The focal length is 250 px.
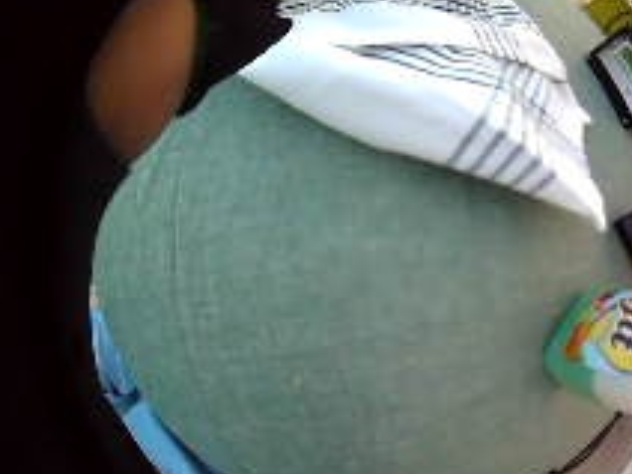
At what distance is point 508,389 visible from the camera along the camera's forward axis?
0.349ft

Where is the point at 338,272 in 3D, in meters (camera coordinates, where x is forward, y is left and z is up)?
(0.134, -0.012, -0.019)

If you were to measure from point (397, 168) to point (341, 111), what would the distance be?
4.8 cm

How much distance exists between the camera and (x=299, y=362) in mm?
132

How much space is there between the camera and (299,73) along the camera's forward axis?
12.5 cm

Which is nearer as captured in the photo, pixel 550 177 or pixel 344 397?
pixel 550 177

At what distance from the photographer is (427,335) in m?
0.122

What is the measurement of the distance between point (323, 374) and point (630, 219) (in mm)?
294

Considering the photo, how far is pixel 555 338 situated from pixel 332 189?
0.596ft

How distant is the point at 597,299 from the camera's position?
3.08 inches

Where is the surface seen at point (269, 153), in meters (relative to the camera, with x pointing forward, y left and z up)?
(0.150, 0.032, 0.050)

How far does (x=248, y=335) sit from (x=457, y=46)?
0.225 m

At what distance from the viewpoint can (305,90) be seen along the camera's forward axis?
13.1 cm

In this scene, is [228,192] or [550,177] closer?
[550,177]

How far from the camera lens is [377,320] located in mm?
128

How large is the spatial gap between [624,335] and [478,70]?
0.192 m

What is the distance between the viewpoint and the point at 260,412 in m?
0.132

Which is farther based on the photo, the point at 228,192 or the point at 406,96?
the point at 228,192

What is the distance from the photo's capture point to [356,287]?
0.132 meters

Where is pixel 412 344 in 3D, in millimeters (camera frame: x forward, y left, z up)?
(123, -50, -62)

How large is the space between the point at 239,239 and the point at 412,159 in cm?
11.5
